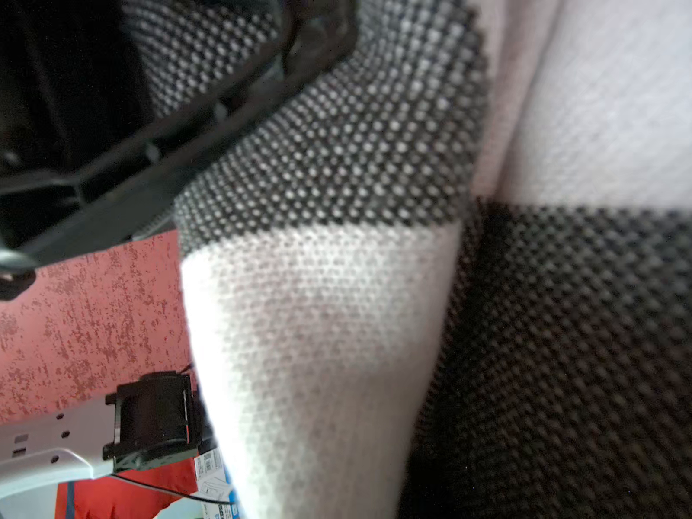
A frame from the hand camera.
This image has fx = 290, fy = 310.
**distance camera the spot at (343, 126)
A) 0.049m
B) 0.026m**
A

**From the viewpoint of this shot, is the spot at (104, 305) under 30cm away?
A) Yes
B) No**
B

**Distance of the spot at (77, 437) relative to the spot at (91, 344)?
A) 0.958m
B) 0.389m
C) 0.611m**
B

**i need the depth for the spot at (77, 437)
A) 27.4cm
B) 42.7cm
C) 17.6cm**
A

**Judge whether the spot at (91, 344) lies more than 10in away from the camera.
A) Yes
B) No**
A

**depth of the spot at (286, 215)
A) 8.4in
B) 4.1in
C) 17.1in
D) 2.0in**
D

